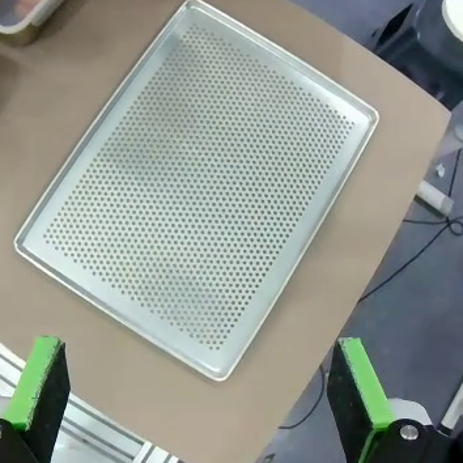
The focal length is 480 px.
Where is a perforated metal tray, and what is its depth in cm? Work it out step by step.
Position in the image: (198, 182)
Endpoints: (114, 318), (287, 52)
Span in the image = √((287 - 114)² + (318 - 52)²) = 317 px
Actual span ≈ 41.1 cm
Distance = focal length × actual span / span in the image = 480 × 41.1 / 317 = 62.2 cm
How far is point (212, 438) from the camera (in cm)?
54.9
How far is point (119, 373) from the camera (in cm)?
55.3
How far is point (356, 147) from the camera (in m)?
0.602
